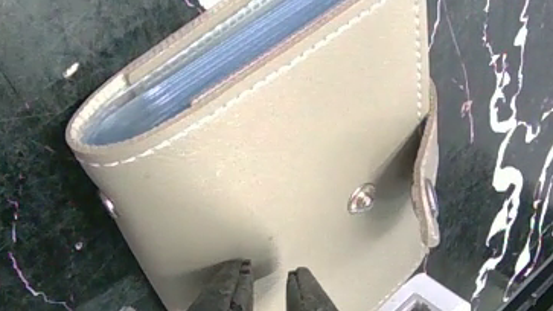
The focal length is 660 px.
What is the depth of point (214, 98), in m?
0.115
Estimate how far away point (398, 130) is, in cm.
15.5
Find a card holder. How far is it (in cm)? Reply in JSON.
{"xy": [253, 139], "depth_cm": 12.5}
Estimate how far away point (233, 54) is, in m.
0.128
